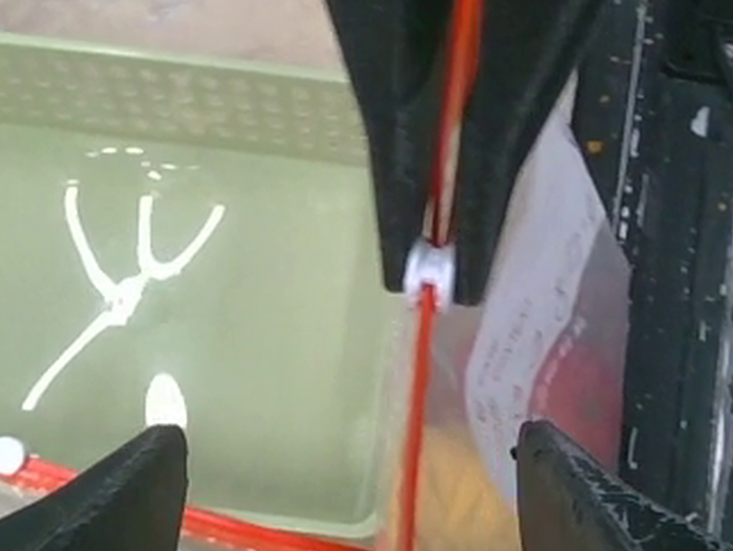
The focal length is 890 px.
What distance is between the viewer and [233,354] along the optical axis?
18.02 inches

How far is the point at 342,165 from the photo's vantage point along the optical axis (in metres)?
0.49

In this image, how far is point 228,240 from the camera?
0.48 metres

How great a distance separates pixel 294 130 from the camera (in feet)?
1.52

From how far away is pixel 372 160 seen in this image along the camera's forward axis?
0.16 metres

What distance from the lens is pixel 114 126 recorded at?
483mm

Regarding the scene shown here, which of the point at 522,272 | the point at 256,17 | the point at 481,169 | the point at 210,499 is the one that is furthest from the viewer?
the point at 256,17

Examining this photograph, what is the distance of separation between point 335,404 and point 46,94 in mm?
218

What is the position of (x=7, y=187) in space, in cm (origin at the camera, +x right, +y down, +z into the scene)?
(-19.5, -4.8, 48.9)

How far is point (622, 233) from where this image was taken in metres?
0.47

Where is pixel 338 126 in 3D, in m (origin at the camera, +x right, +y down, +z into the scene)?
(-0.014, -0.076, 0.456)

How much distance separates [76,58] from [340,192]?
0.488 ft

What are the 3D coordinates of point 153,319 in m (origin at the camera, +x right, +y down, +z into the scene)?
(-0.110, 0.023, 0.464)

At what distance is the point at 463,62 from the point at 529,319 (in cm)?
9.4

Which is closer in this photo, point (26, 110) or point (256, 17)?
point (26, 110)

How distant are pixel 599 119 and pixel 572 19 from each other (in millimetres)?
385

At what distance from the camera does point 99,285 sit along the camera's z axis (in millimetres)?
471

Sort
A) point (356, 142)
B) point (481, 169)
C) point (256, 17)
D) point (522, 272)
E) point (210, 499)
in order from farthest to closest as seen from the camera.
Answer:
point (256, 17) > point (356, 142) > point (210, 499) > point (522, 272) > point (481, 169)

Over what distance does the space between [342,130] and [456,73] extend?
310 millimetres

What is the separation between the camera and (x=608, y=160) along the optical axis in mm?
492

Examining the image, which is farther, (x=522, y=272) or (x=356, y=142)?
(x=356, y=142)

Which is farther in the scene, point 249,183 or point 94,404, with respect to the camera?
point 249,183

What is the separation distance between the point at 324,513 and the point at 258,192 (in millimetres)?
174
